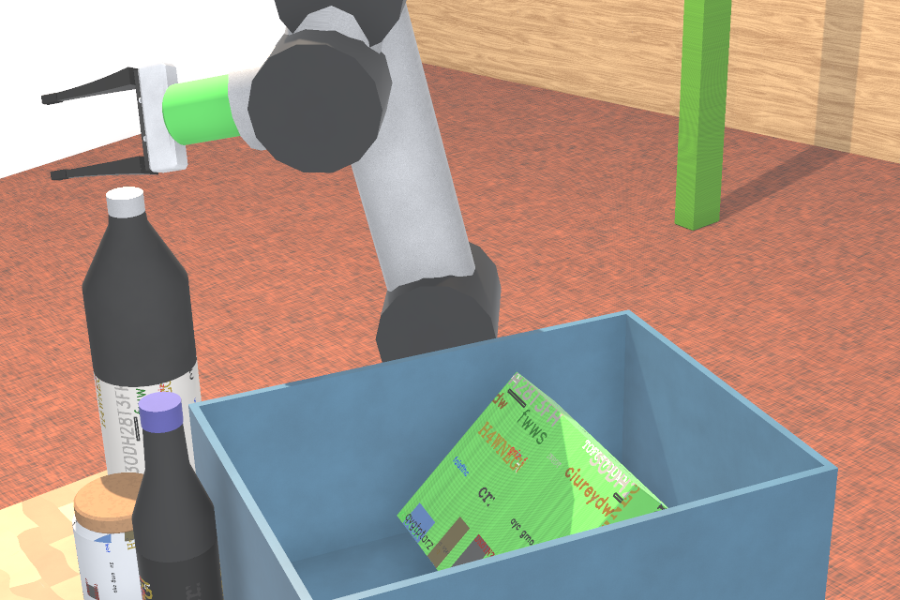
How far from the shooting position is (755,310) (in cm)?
322.5

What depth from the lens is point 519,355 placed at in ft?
4.169

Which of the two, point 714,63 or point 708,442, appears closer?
point 708,442

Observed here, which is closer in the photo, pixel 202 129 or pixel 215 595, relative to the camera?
pixel 215 595

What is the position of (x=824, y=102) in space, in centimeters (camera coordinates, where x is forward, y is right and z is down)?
(415.7, 105.8, -55.7)

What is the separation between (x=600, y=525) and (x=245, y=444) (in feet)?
0.994

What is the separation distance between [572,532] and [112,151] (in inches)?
136.08

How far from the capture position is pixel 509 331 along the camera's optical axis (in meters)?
3.160

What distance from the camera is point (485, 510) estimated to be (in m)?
1.176

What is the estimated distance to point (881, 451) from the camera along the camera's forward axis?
2671mm

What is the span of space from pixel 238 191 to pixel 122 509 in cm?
287.9

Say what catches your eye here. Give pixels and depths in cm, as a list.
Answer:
- box (520, 483): 116.4 cm

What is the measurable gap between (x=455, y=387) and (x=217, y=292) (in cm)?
219.7

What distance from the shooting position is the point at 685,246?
11.705 feet

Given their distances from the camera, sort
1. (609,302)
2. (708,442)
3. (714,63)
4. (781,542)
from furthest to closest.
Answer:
(714,63)
(609,302)
(708,442)
(781,542)

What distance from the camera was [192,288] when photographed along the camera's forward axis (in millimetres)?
3406

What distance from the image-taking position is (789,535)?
1.063 m

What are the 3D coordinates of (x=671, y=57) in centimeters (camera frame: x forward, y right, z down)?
(444.1, 66.9, -73.1)
